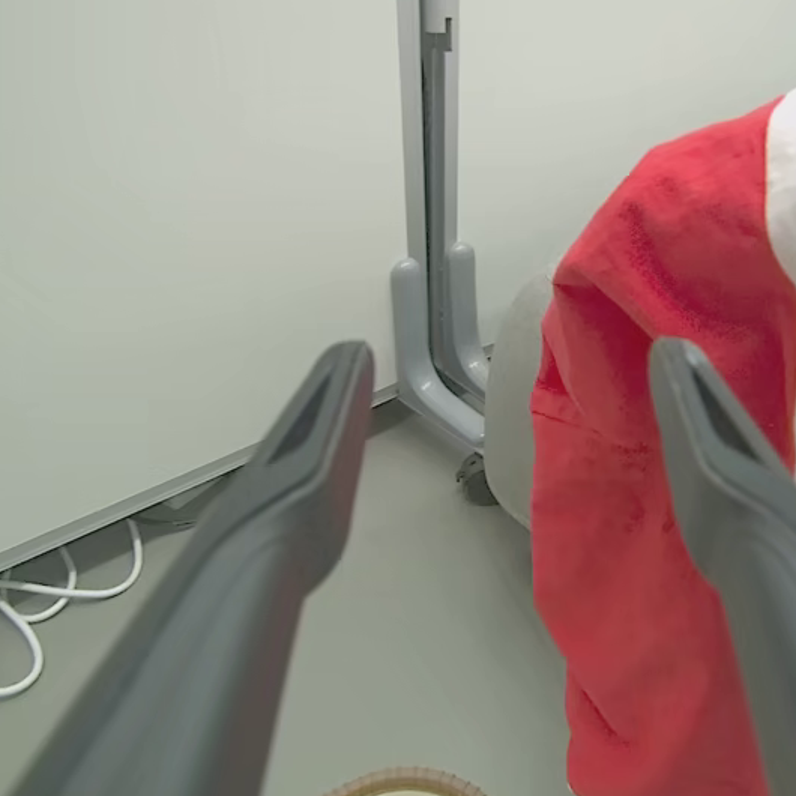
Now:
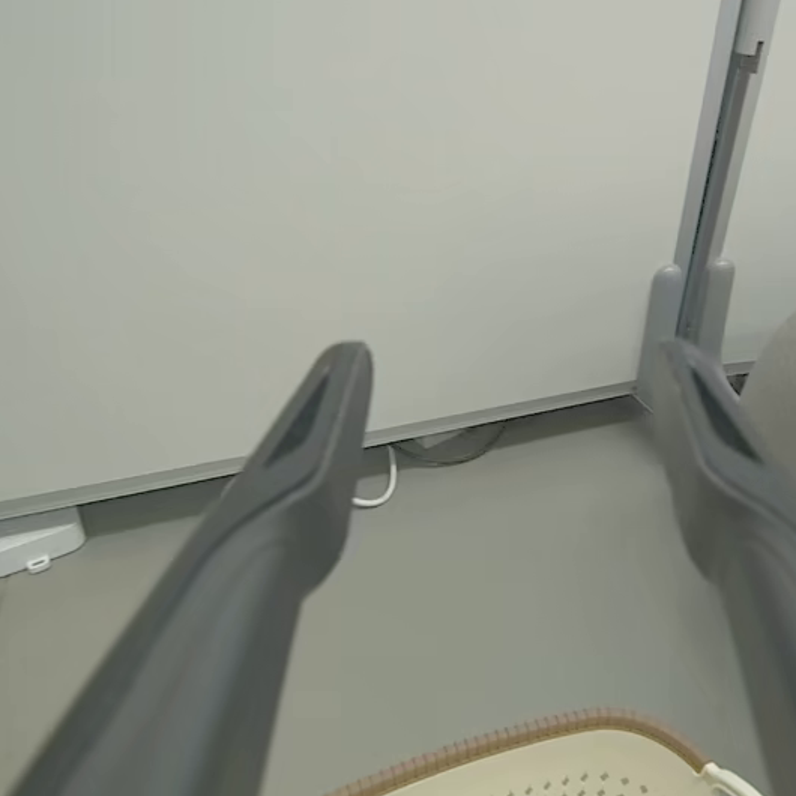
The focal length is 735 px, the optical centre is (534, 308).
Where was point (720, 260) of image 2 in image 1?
[457, 245]
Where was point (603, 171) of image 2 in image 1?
[304, 174]
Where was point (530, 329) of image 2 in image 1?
[262, 357]
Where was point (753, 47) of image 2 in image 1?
[441, 24]
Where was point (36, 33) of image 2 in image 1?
out of view
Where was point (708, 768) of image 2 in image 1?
out of view
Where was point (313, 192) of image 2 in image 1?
out of view
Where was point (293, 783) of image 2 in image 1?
out of view
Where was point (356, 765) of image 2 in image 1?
out of view
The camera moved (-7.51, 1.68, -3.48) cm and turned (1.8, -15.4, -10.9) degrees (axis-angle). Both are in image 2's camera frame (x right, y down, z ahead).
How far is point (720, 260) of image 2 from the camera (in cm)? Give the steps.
In image 1: (457, 245)
Lens distortion: small
Corrected for the turn = (457, 245) rotated by (-1.8, 15.4, 10.9) degrees = (666, 273)
Disparity in x = 666 - 720 = -54 px
Pixels from centre = 666 - 534 = 132 px
Depth = (focal length · move right - pixels from centre · move ahead) / disparity = (735 · (-7.51) - 132 · (-3.48)) / (-54) = (-5519.85 - (-459.36)) / (-54) = -5060.49 / (-54) = 93.7 cm
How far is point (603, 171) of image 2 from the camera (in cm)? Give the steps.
In image 1: (304, 174)
Lens distortion: small
Corrected for the turn = (304, 174) rotated by (-1.8, 15.4, 10.9) degrees = (534, 182)
Disparity in x = 534 - 603 = -69 px
Pixels from centre = 534 - 534 = 0 px
Depth = (focal length · move right - pixels from centre · move ahead) / disparity = (735 · (-7.51) - 0 · (-3.48)) / (-69) = (-5519.85 - 0) / (-69) = -5519.85 / (-69) = 80.0 cm
